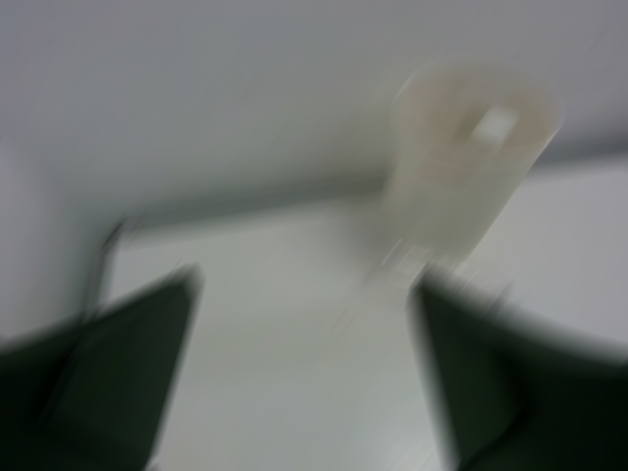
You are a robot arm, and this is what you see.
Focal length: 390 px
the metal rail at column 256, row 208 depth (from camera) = 71 centimeters
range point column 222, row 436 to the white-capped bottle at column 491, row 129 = 50 centimeters
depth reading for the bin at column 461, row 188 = 46 centimeters
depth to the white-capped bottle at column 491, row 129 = 46 centimeters
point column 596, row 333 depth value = 55 centimeters
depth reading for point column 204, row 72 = 54 centimeters
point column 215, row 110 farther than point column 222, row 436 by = 11 centimeters
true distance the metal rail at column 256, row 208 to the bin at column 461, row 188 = 38 centimeters
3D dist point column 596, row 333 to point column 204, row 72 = 67 centimeters
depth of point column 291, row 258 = 63 centimeters
